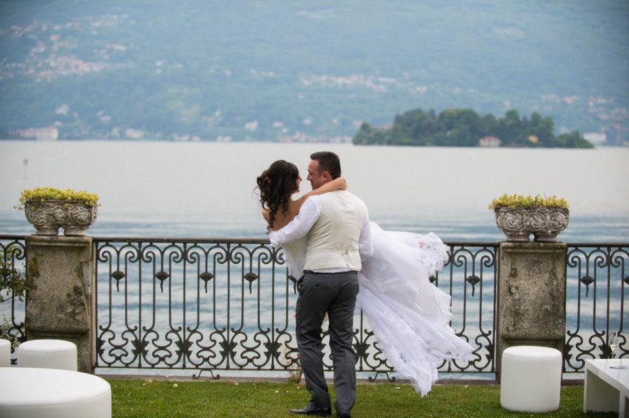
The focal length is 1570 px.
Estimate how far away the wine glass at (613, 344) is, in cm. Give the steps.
Edge pixels: (614, 330), (614, 358)
Actual span ≈ 21.9 cm
Span in the image = 358 - 330 = 28 px
Depth = focal length · actual span / span in the image = 1570 · 21.9 / 28 = 1228.0 cm
